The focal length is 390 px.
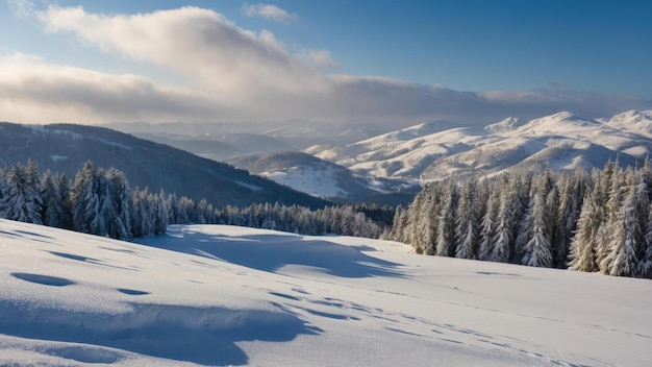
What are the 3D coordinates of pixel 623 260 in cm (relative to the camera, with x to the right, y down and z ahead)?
(2479, 638, 3231)

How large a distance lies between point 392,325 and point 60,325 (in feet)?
20.8

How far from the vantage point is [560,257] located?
42.3 meters

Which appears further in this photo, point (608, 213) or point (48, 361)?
point (608, 213)

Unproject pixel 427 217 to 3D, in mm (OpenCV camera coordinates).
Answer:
(12503, 4168, 47719)

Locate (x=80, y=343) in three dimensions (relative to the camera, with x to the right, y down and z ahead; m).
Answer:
(-3.04, 1.98, 4.80)

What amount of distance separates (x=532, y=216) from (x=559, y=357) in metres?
36.0

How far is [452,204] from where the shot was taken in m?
46.8

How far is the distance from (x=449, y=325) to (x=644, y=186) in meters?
33.1

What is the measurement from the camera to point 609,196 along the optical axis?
122ft

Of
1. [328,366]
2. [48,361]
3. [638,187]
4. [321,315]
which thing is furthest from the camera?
[638,187]

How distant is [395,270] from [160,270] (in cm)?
2145

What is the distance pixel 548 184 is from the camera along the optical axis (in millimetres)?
46312

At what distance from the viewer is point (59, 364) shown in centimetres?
414

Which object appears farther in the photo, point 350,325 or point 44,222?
point 44,222

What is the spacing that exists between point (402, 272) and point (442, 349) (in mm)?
21534

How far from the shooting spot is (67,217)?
43.4 meters

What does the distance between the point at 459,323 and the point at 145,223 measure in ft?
143

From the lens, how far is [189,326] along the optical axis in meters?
5.88

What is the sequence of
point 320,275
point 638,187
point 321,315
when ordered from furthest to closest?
point 638,187, point 320,275, point 321,315

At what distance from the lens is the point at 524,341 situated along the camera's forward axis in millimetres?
10508

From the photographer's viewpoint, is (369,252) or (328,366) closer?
(328,366)

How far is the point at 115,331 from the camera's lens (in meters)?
5.33
